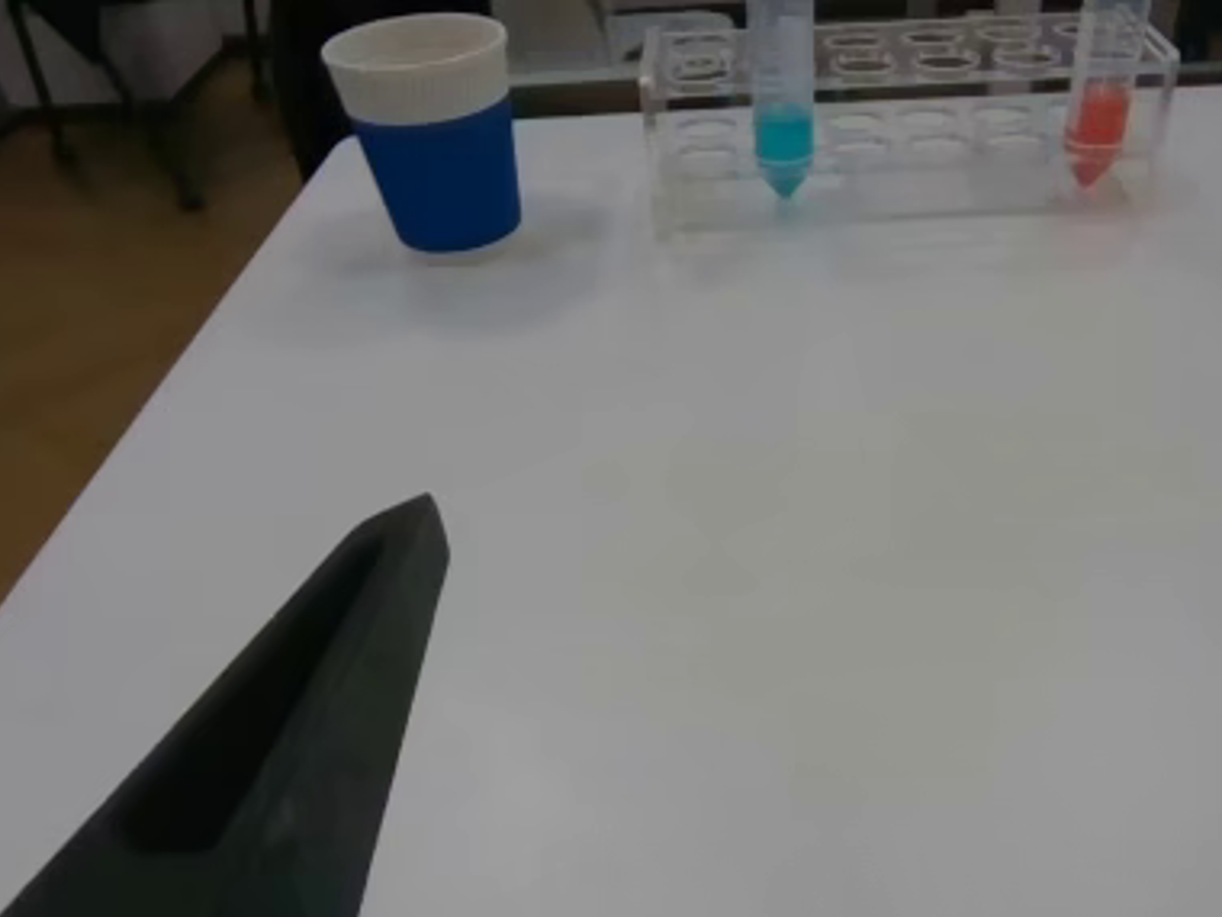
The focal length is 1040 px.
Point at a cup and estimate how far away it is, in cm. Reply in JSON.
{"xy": [426, 172], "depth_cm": 45.0}
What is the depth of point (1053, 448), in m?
0.369
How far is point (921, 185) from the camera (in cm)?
51.8
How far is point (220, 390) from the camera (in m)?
0.415
